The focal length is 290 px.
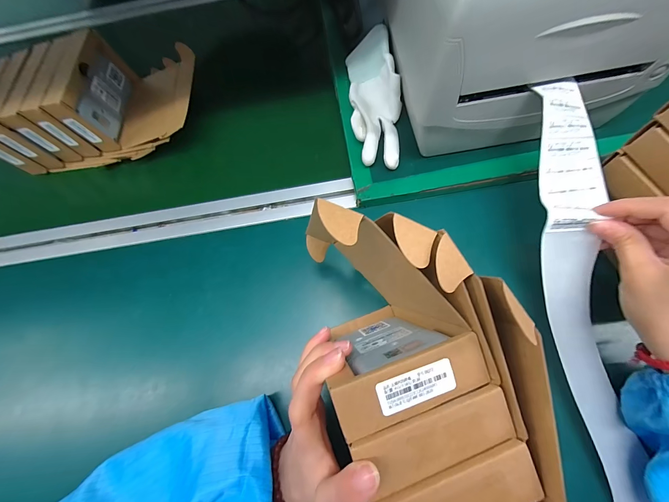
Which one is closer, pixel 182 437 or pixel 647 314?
pixel 647 314

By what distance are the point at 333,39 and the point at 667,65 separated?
1.146 ft

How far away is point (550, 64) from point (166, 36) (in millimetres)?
540

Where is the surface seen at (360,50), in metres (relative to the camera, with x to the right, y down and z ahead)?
(0.032, -0.245, 0.360)

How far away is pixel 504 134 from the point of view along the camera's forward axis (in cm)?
29.8

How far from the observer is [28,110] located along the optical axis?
12.25 inches

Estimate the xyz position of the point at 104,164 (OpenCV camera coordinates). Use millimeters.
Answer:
(-300, -113, 384)

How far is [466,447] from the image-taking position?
140 millimetres

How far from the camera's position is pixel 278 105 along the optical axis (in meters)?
0.618

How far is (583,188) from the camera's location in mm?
234

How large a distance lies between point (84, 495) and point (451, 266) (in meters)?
0.309

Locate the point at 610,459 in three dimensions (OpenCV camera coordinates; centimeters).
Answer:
(21.0, 15.9, 22.4)

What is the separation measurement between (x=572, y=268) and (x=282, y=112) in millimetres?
581

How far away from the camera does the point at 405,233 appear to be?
0.475 feet

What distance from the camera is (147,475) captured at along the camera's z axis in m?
0.222

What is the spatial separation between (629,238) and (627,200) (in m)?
0.027

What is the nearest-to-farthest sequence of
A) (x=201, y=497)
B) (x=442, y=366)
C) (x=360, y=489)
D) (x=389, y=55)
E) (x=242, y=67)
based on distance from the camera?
(x=360, y=489)
(x=442, y=366)
(x=201, y=497)
(x=389, y=55)
(x=242, y=67)

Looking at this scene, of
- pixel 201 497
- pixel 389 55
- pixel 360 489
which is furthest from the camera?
pixel 389 55

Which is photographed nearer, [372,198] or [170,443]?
[170,443]

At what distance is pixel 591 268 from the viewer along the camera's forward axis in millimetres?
245

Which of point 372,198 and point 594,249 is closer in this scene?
point 594,249

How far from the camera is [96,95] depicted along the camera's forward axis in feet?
1.162

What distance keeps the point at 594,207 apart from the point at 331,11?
414 mm
